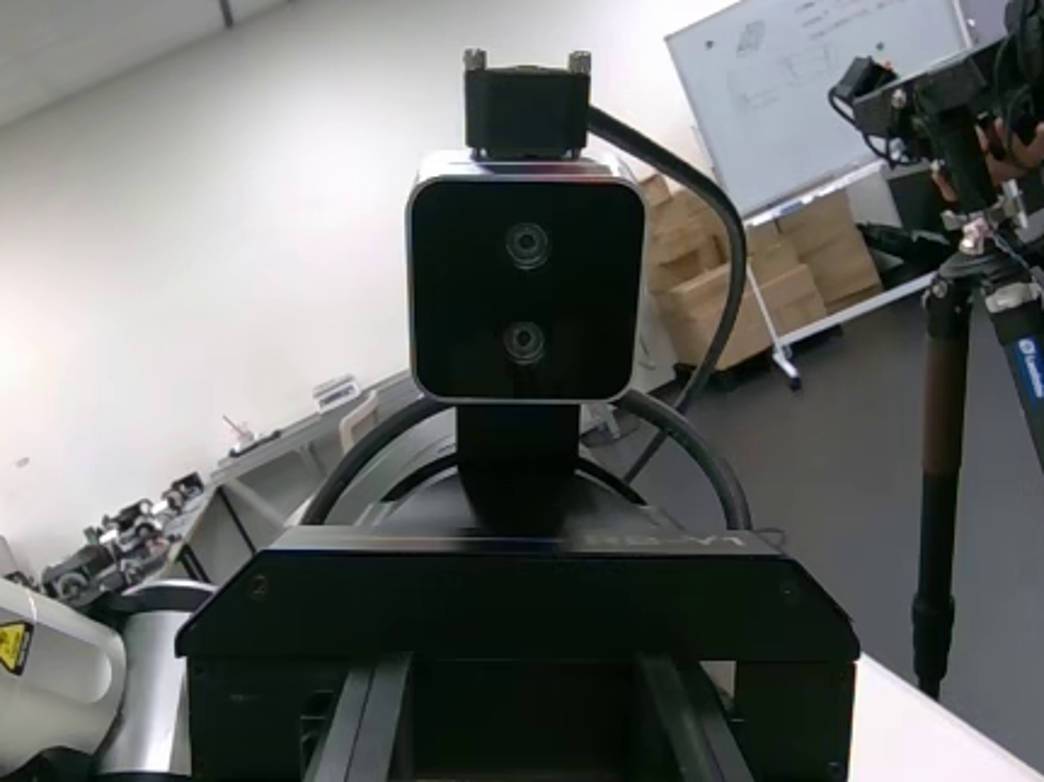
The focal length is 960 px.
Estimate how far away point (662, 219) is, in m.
4.702
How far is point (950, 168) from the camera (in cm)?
89.2
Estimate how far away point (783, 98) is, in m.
4.181
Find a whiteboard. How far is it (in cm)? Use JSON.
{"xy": [756, 90], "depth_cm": 416.7}
